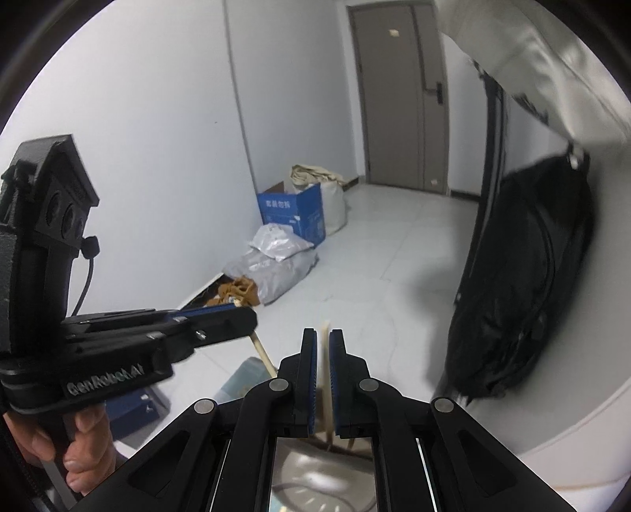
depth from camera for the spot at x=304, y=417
approx. 67 mm
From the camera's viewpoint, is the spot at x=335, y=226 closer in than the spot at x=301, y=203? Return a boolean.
false
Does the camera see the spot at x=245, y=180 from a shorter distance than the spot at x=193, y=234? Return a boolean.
false
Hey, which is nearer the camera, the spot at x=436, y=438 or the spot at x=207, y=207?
the spot at x=436, y=438
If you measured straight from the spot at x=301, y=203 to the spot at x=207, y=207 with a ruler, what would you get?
approx. 485 mm
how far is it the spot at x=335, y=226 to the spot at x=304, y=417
approx. 1553 mm
